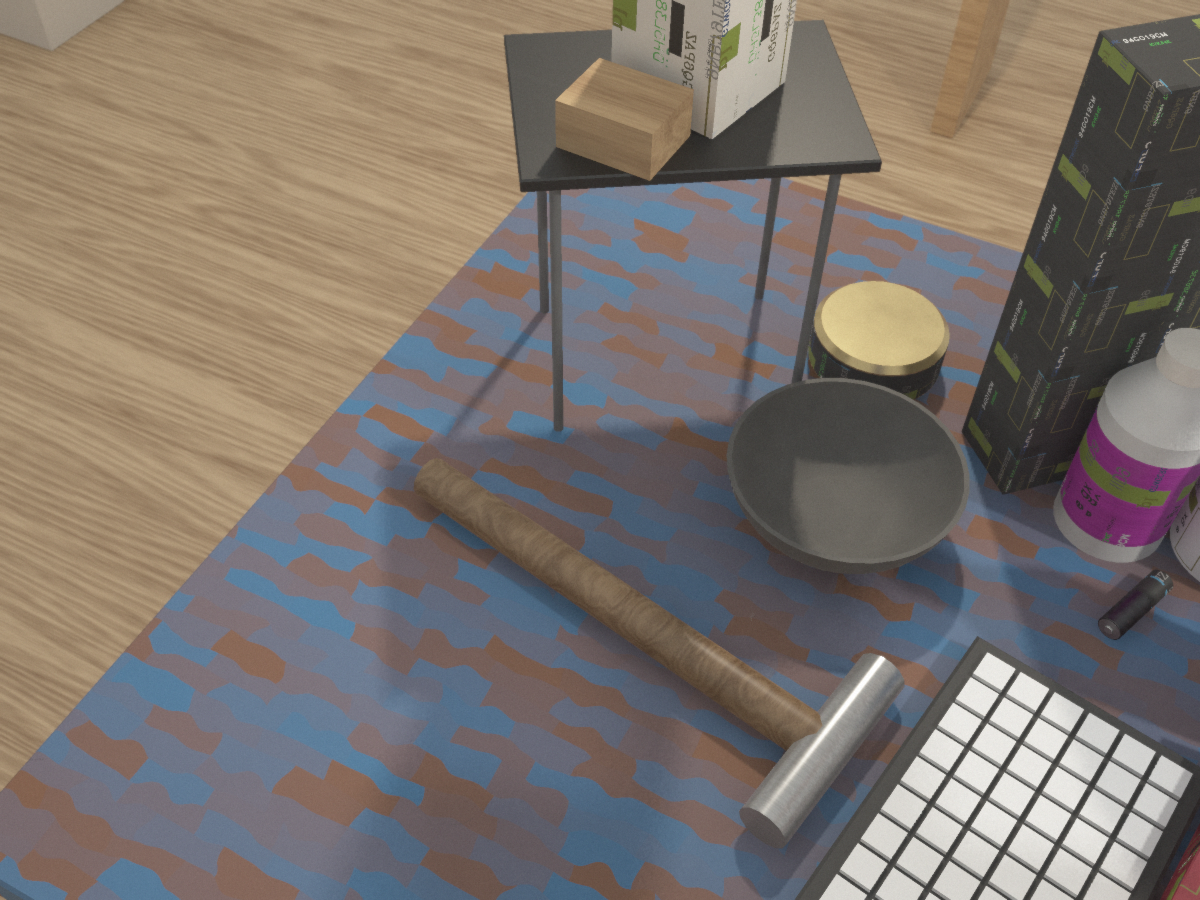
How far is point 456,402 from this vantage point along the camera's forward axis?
0.806 m

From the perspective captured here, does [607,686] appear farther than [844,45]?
No

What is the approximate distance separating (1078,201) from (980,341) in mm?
226

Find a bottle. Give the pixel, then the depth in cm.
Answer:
(1136, 456), 67.1 cm

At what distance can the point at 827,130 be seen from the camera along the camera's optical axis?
26.08 inches

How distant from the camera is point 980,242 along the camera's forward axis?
0.914 m

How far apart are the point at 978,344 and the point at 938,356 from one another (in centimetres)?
6.8

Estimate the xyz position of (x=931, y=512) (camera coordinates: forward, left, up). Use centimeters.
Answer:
(73.0, -18.9, -3.6)

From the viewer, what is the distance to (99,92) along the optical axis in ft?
6.720

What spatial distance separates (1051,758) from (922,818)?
7.5 cm

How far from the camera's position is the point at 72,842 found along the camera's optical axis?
615 millimetres

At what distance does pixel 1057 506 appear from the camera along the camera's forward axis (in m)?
0.748

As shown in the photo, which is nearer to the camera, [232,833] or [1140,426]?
[232,833]

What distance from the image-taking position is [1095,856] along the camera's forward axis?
60.1 cm

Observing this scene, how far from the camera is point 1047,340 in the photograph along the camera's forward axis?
2.235 feet

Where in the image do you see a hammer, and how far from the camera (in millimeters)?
(690, 657), 660 millimeters

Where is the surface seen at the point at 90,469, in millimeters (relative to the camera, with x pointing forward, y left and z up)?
(1541, 612, -23)

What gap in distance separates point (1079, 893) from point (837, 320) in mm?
366

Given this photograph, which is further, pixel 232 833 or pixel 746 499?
pixel 746 499
